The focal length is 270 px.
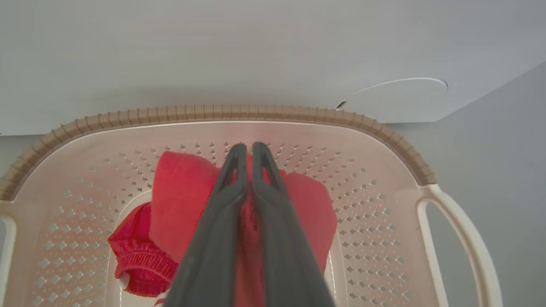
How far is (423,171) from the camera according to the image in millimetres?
199

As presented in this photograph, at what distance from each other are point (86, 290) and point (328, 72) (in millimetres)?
294

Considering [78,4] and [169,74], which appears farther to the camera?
[169,74]

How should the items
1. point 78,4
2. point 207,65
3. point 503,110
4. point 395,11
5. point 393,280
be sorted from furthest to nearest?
point 503,110
point 393,280
point 207,65
point 395,11
point 78,4

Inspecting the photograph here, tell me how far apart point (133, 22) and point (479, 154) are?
1.513ft

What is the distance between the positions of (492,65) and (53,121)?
427 millimetres

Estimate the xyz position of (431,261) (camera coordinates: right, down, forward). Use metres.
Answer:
(0.112, 0.077, 0.199)

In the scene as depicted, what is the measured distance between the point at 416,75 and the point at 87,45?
25.8cm

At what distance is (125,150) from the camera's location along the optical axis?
223mm

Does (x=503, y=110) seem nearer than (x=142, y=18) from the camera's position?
No

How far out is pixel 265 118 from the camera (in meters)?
0.210

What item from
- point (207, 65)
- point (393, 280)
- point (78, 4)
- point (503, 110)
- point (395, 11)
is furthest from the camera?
point (503, 110)

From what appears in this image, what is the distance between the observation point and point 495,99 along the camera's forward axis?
0.432 meters

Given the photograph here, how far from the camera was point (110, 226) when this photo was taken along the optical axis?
0.280 m

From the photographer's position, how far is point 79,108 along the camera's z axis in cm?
23.9

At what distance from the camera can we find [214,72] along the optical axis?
203 mm

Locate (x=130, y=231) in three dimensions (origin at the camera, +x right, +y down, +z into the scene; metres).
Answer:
(-0.149, 0.082, 0.274)

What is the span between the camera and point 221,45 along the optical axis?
0.175 meters

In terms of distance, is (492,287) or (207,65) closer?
(492,287)

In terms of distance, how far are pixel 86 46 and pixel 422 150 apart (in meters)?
0.406

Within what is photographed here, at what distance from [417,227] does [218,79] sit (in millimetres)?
191

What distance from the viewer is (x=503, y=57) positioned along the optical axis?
0.729 ft

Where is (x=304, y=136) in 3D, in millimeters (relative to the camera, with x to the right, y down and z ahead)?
(26, -15, 228)
